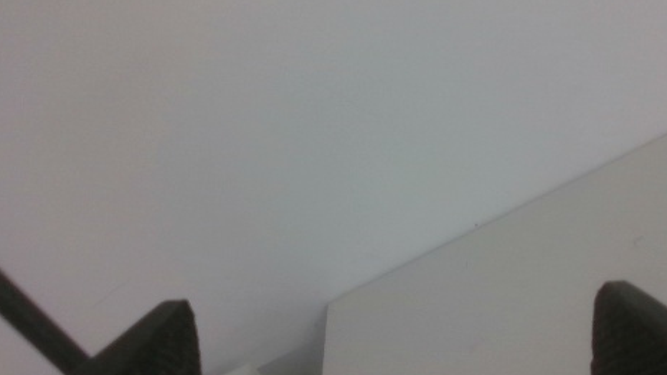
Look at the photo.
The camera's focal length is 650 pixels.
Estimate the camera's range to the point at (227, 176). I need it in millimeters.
637mm

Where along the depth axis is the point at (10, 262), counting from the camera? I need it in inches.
27.2in

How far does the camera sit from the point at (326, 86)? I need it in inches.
23.4in

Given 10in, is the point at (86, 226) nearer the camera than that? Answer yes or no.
No

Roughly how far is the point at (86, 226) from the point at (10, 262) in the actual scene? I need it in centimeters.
9.3cm

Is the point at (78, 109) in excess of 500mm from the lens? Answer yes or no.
Yes

